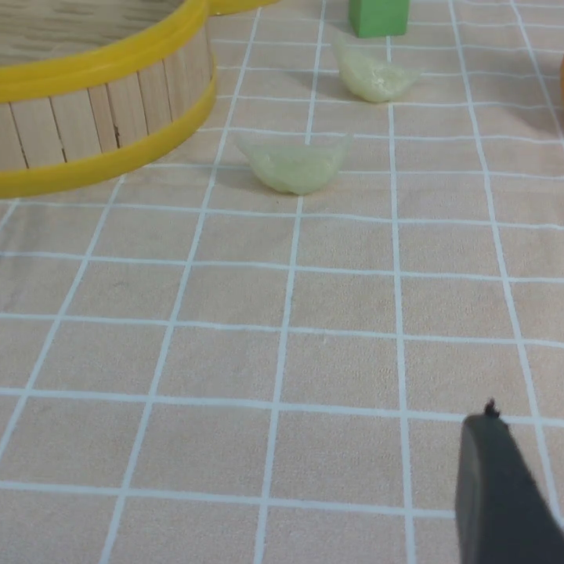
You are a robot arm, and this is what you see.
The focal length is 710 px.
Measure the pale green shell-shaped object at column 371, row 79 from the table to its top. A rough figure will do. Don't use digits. Seventeen millimetres.
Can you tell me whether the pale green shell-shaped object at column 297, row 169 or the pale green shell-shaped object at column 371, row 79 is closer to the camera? The pale green shell-shaped object at column 297, row 169.
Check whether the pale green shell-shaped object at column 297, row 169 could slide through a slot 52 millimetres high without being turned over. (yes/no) Yes.
